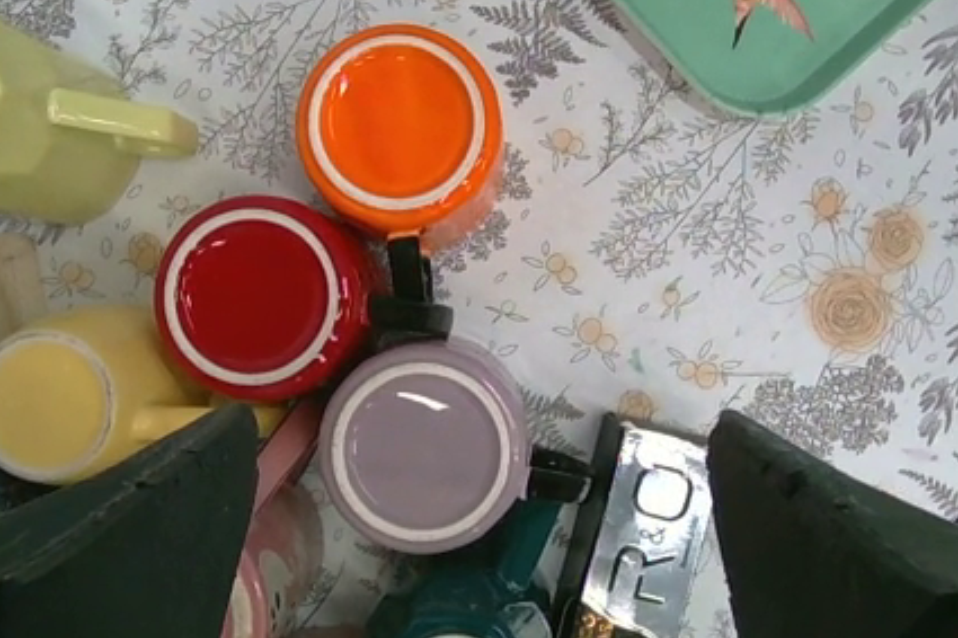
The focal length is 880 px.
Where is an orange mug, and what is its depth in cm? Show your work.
Pixel: (397, 125)
Edges: (362, 227), (448, 38)
Span in the image = √((448 − 362)² + (227 − 38)²) = 208 px
Physical span ≈ 8.2 cm
Distance from the camera = focal length × physical span / span in the image = 880 × 8.2 / 208 = 34.7 cm
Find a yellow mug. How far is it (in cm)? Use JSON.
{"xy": [75, 393], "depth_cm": 32.8}
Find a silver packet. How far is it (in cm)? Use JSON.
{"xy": [643, 528], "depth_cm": 38.9}
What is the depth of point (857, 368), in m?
0.431
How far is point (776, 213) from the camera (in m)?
0.432
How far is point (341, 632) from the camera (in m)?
0.422
